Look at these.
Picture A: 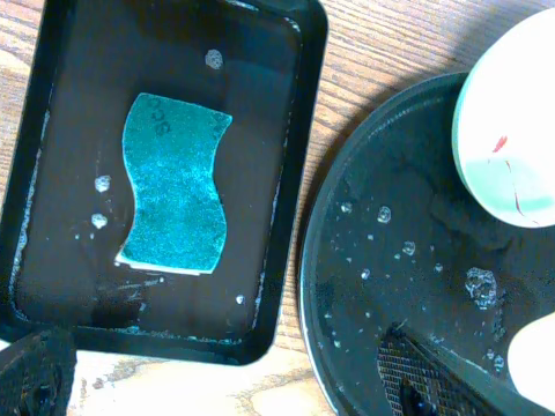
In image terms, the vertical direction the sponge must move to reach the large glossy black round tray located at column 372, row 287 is down.
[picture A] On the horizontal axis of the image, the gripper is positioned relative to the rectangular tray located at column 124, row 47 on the right.
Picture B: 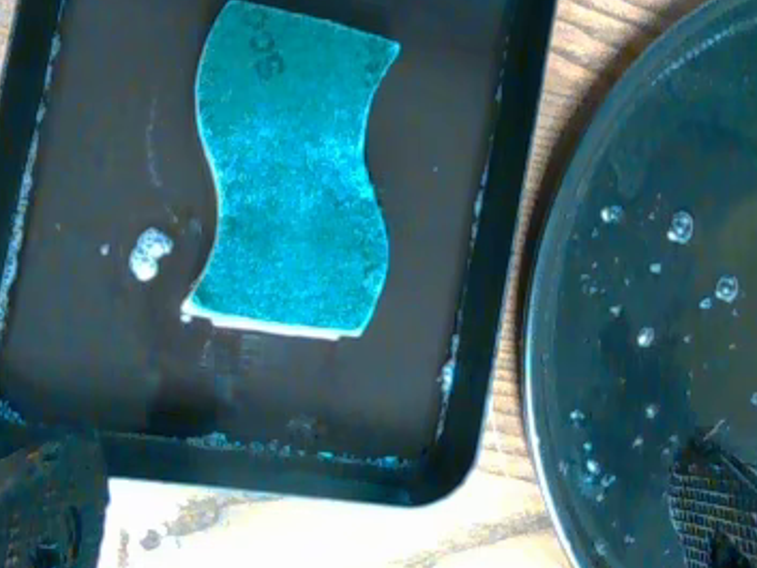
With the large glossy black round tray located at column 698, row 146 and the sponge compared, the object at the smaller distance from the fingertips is the sponge.
